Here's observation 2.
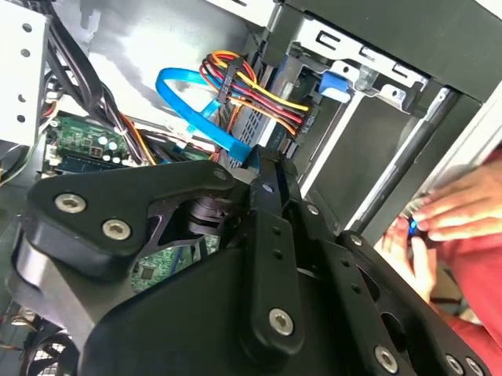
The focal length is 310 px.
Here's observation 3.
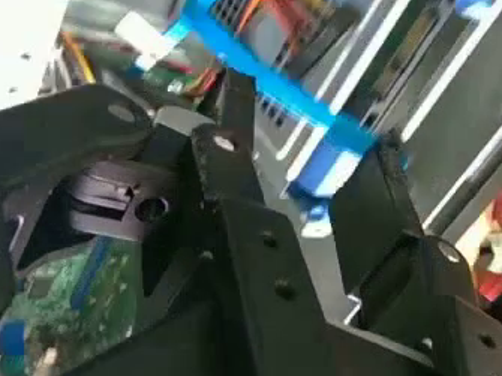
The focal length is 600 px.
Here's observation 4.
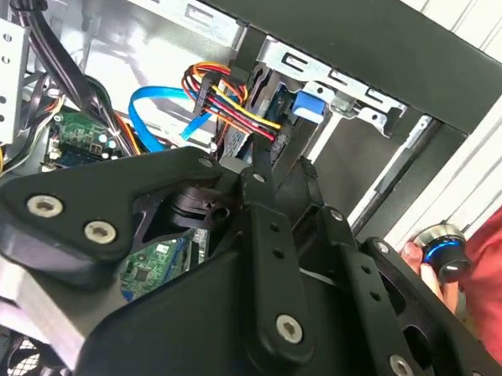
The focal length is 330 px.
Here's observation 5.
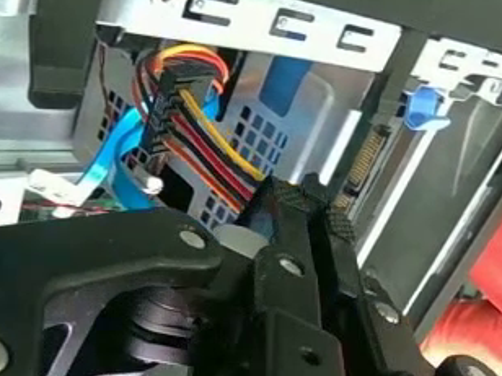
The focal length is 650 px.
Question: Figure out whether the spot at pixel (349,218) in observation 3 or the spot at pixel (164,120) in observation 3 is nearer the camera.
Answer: the spot at pixel (164,120) in observation 3

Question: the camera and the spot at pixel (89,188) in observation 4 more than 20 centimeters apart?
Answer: no

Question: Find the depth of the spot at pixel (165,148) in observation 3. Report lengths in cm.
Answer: 11.6 centimeters

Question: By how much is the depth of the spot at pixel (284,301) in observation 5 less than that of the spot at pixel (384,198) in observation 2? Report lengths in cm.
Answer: 9.6 centimeters

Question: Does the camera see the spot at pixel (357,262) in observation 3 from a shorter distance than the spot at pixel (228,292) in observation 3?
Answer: no

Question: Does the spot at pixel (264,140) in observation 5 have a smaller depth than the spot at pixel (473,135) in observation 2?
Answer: yes

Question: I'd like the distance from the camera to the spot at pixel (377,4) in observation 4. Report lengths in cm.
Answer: 14.0 centimeters

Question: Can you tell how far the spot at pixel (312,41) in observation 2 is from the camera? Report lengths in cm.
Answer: 14.4 centimeters

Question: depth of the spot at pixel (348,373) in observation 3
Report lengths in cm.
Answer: 8.1 centimeters

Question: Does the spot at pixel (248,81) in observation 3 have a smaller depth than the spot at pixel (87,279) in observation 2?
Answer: no

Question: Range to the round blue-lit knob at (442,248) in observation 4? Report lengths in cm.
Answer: 42.7 centimeters

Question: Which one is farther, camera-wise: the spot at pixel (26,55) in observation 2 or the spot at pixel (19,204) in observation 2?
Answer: the spot at pixel (19,204) in observation 2

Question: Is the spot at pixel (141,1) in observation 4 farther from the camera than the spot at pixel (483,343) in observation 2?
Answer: no

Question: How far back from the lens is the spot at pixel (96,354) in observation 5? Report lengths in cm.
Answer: 10.3 centimeters

